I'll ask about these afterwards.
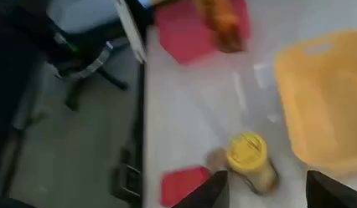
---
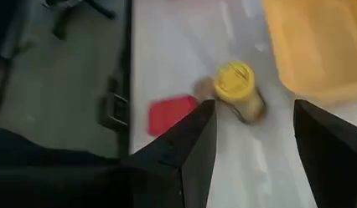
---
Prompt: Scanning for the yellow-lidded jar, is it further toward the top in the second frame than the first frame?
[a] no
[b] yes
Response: b

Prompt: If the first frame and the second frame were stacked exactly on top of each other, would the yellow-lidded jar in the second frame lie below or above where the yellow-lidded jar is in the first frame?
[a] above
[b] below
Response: a

